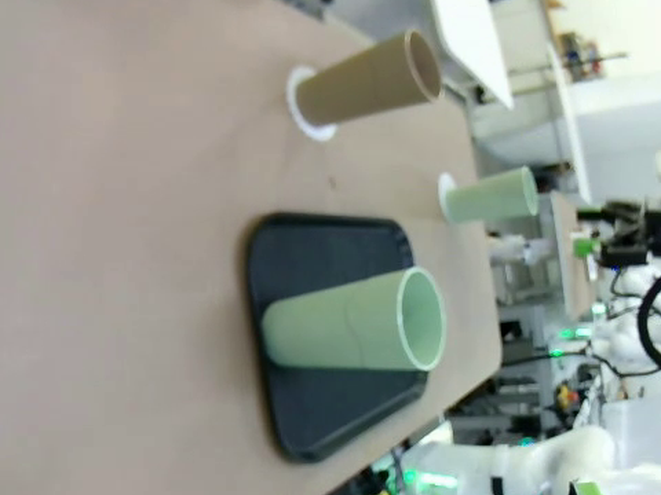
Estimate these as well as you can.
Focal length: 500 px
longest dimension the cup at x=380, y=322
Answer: Roughly 17.2 cm.
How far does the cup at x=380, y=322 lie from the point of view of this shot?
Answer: Estimated at 39.0 cm.
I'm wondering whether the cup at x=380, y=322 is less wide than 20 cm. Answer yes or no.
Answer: Yes.
